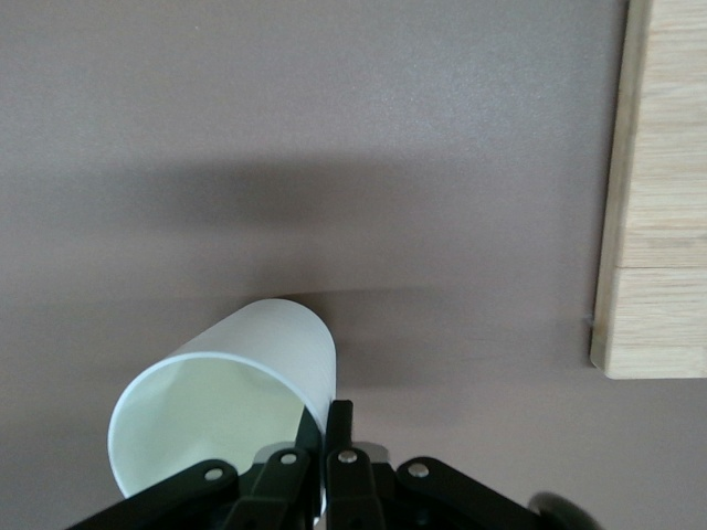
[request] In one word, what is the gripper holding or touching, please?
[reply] Cup
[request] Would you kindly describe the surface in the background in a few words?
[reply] A plain, smooth grey surface
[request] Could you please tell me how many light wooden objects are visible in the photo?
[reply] There is one light wooden object.
[request] the depth at the wooden cutting board near (663, 188)?
[reply] 0.176 meters
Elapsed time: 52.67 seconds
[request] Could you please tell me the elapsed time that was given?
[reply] 52.67 seconds
